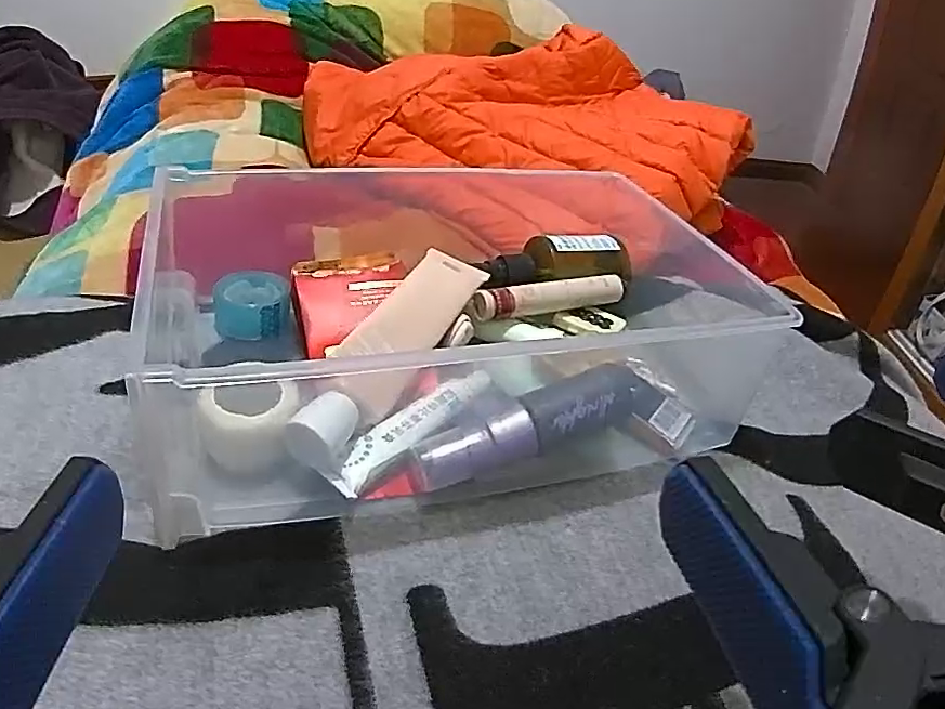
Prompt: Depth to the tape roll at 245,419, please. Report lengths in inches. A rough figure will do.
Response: 7 inches.

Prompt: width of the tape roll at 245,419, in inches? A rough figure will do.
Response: 1 inch.

